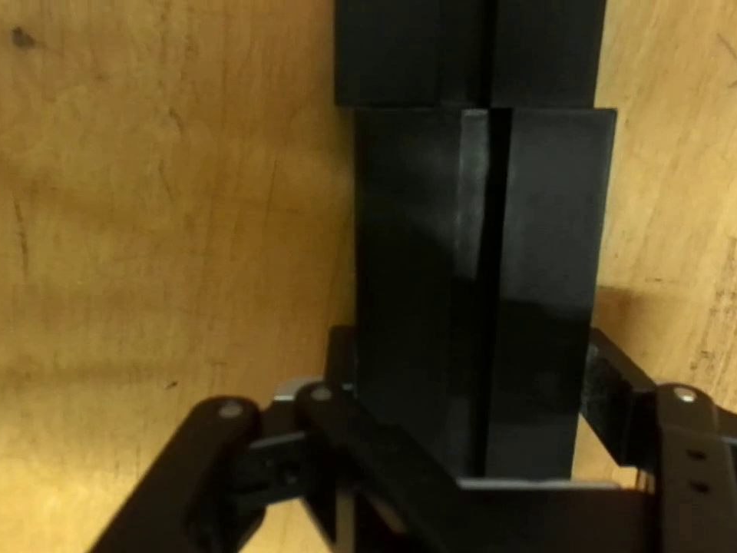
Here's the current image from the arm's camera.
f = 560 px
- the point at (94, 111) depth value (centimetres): 14.8
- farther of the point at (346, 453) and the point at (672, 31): point at (672, 31)
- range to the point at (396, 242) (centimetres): 13.9
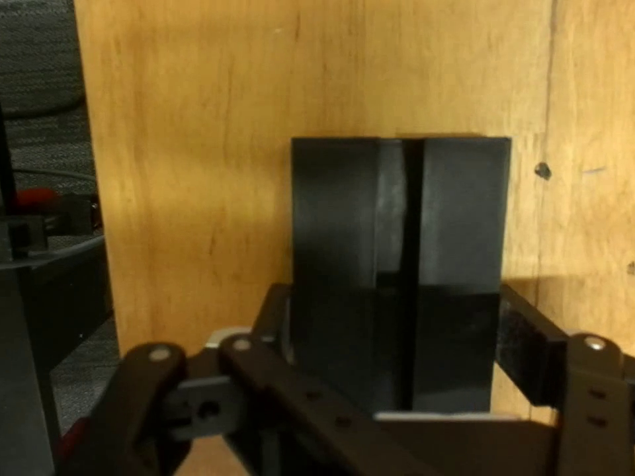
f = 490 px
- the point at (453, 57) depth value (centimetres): 15.0
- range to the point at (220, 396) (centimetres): 11.1
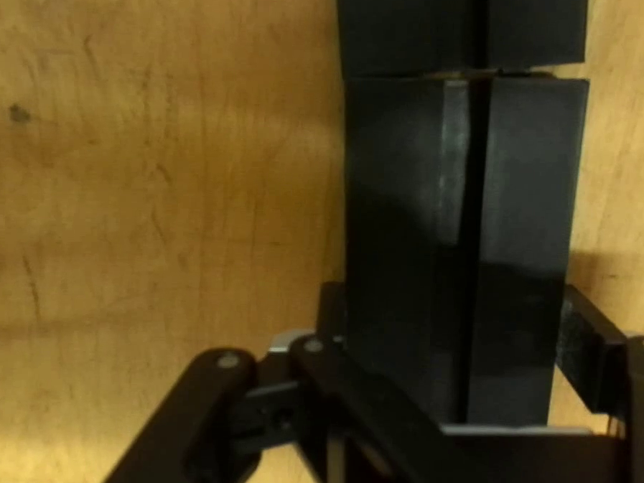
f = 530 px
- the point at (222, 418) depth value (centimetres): 9.8
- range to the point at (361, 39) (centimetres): 13.7
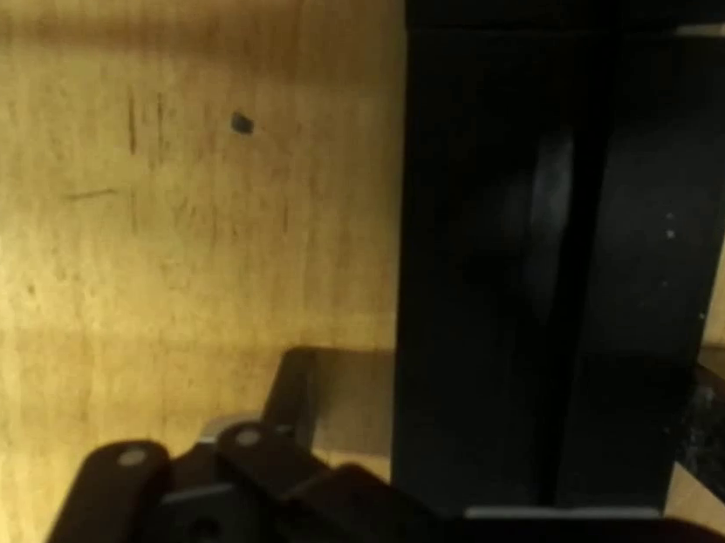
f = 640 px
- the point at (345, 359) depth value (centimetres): 15.5
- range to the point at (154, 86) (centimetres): 13.7
